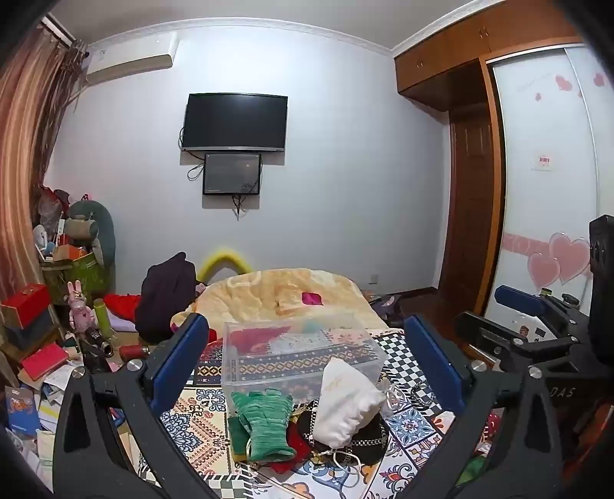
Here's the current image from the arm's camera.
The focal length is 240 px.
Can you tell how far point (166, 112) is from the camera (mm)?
1287 millimeters.
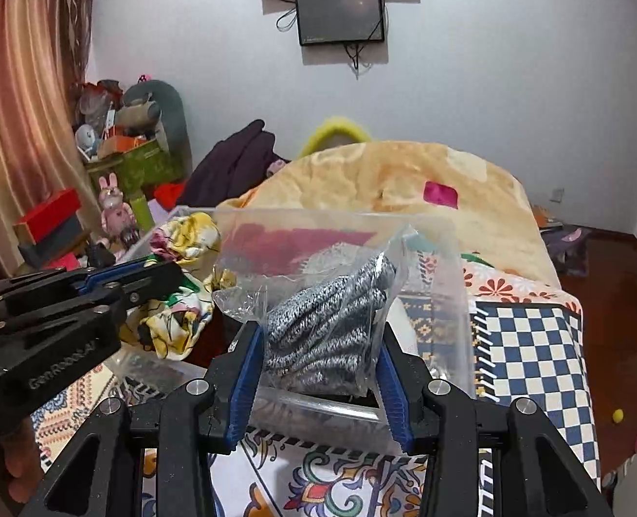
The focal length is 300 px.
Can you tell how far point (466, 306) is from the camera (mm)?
145 millimeters.
